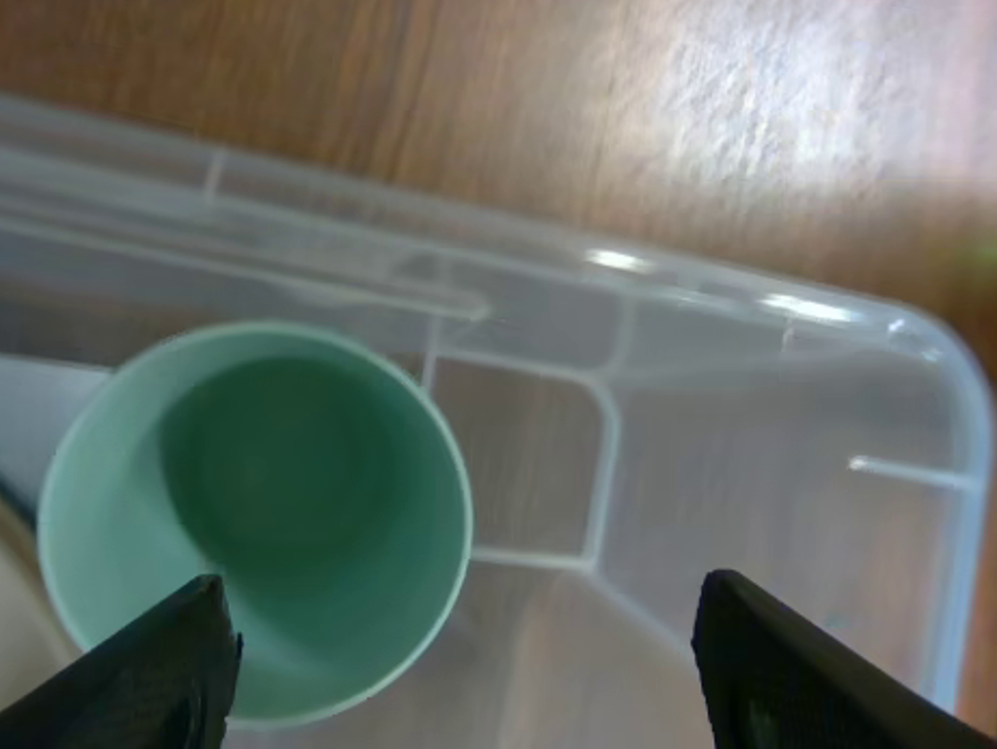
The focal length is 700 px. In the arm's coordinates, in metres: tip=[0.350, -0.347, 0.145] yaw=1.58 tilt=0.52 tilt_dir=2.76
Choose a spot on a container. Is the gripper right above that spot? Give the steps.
Container: pixel (717, 415)
Where the gripper would land: (374, 466)
Error right in the picture ≈ 0.135 m
Error up in the picture ≈ 0.018 m
Picture right, in the arm's axes = (cos(yaw), sin(yaw)) = (cos(1.58), sin(1.58)) = (-0.009, 1.000)
Picture up, in the arm's axes = (-sin(yaw), cos(yaw)) = (-1.000, -0.009)
Move = error right × picture right + error up × picture up = 0.135 × (-0.009, 1.000) + 0.018 × (-1.000, -0.009) = (-0.019, 0.135) m
Target = tip + move = (0.350, -0.347) + (-0.019, 0.135) = (0.331, -0.212) m
Length of the move = √((-0.019)² + 0.135²) = 0.136 m
Lined up (within 0.02 m)? 0.136 ≥ 0.02, so no
